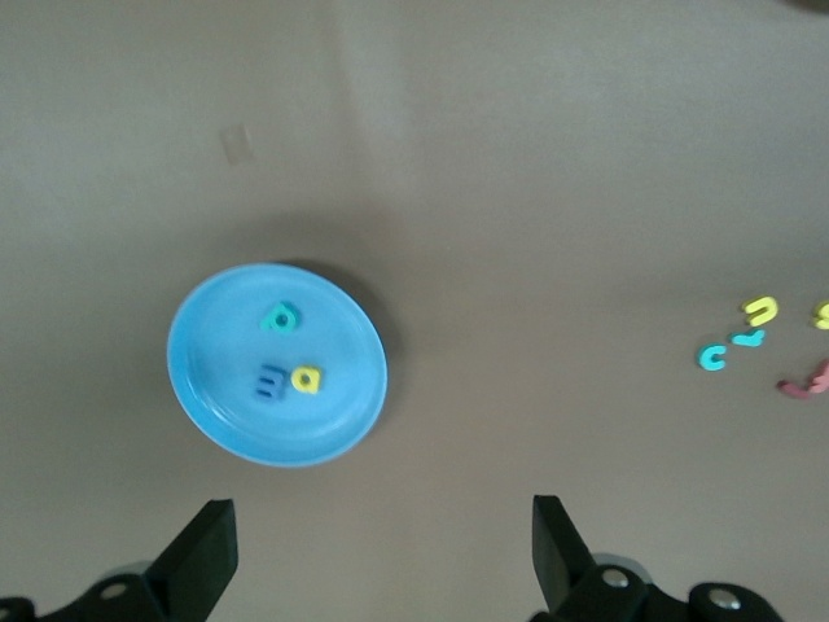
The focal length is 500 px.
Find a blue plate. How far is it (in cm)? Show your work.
Pixel: (277, 369)
Edge pixels: (169, 365), (386, 365)
Size in the image = 386 − 169 = 217 px
Real size ≈ 19.6 cm
Distance = focal length × real size ÷ size in the image = 500 × 19.6 ÷ 217 = 45.2 cm
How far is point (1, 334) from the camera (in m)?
0.469
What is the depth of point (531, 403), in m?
0.483
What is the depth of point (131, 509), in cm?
53.3
